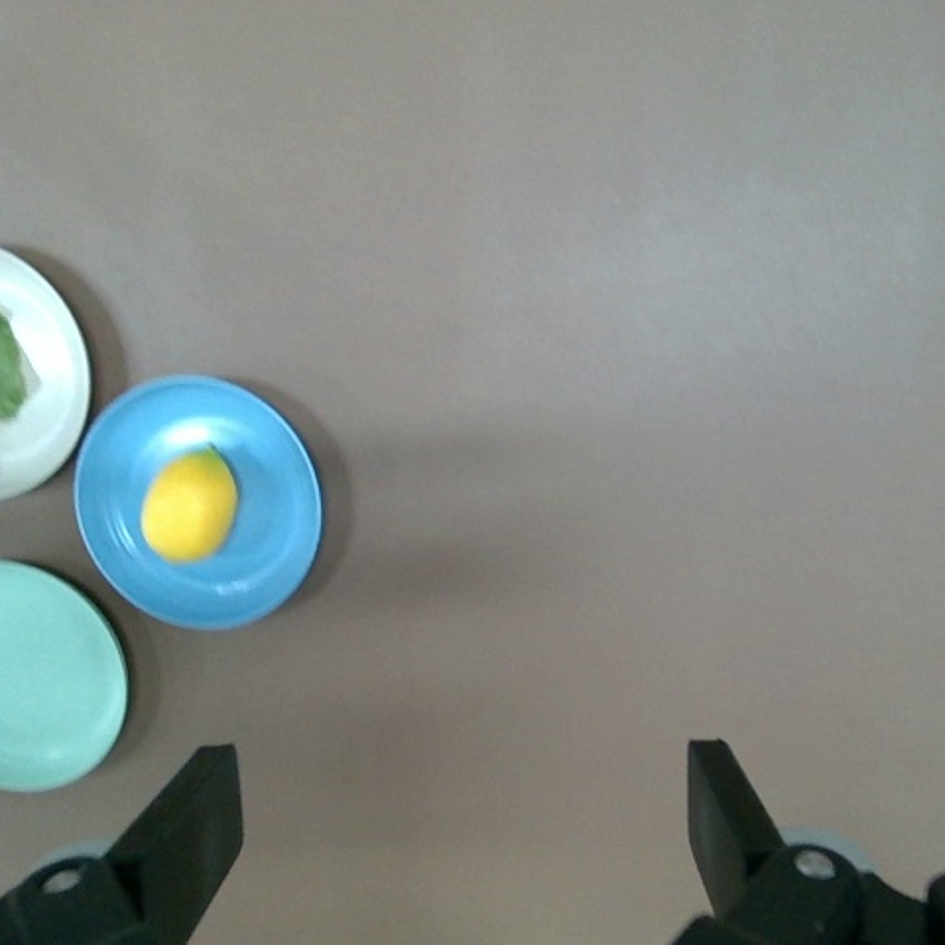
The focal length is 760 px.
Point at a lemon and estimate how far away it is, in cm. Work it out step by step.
Position in the image: (189, 501)
Opposite edges: (152, 547), (230, 469)
Size in pixels = √((230 - 152)² + (547 - 469)²) = 110 px
True size ≈ 7.8 cm
Depth = focal length × true size / size in pixels = 760 × 7.8 / 110 = 53.9 cm
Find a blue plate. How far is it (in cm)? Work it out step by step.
Position in the image: (168, 418)
Opposite edges: (198, 377), (198, 629)
Size in pixels = 629 - 377 = 252 px
True size ≈ 20.3 cm
Depth = focal length × true size / size in pixels = 760 × 20.3 / 252 = 61.2 cm
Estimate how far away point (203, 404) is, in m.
0.603
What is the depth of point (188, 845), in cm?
12.4
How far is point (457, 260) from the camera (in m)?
0.579
